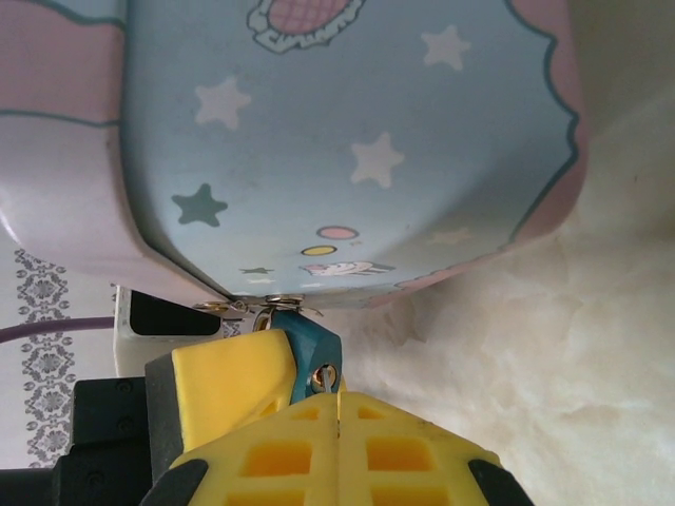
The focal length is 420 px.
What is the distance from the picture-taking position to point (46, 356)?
2.145 feet

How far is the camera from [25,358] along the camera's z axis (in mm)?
644

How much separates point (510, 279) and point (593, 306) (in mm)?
32

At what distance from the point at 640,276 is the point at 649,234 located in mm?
11

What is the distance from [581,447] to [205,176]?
133mm

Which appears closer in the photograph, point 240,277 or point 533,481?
point 240,277

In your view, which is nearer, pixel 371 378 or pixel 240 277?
pixel 240 277

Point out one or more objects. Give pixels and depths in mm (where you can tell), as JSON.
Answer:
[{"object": "metal clasp", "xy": [271, 311], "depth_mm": 131}, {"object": "key", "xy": [326, 375], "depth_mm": 116}, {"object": "pale-blue cartoon tin", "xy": [348, 138]}, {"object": "teal padlock", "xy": [308, 346], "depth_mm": 116}]

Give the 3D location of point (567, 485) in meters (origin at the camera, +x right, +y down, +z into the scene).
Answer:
(0.074, 0.073, 0.132)

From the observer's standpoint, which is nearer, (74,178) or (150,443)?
(74,178)

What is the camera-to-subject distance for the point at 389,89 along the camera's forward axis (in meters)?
0.06

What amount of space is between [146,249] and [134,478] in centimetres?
11.4

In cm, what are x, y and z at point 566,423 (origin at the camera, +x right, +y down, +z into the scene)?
(7.2, 5.2, 12.9)

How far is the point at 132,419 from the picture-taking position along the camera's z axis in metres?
0.15

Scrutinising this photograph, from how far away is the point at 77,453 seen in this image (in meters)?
0.14

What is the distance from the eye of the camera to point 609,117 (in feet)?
0.34

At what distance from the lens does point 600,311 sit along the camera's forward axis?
114 mm

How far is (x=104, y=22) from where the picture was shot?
0.160 ft
